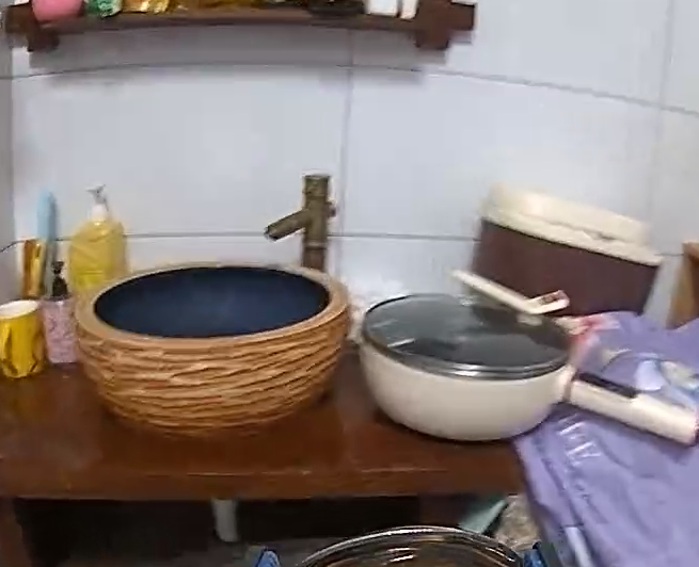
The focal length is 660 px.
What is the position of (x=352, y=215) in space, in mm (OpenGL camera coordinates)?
(5, 119, -1149)

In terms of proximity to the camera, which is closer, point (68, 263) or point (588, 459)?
point (588, 459)

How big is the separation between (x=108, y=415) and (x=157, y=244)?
362 mm

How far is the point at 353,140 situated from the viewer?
1113 mm

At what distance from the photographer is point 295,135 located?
1.10m

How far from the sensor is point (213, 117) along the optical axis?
3.531 ft

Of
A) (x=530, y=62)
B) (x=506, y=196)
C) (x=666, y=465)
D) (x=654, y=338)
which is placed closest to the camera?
(x=666, y=465)

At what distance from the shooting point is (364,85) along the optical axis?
1.09 metres

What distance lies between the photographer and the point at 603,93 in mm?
1128

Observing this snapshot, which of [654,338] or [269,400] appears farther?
[654,338]

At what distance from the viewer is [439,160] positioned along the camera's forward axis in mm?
1139

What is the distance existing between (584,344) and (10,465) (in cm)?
78.6

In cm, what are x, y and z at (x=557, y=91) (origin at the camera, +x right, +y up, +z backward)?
(36.9, 36.2, -112.2)

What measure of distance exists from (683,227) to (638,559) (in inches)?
30.22

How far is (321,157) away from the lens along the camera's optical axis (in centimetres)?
111.6

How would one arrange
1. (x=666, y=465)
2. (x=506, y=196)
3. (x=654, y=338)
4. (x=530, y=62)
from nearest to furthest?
1. (x=666, y=465)
2. (x=654, y=338)
3. (x=506, y=196)
4. (x=530, y=62)

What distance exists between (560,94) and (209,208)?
65.5cm

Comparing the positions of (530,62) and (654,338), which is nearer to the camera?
(654,338)

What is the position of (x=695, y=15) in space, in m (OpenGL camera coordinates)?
(0.659, 0.561, -1.094)

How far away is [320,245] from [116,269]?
0.35 meters

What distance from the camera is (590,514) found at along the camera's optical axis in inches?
29.21

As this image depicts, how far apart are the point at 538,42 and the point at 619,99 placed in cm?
19.3

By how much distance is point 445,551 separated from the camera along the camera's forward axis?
0.11 m
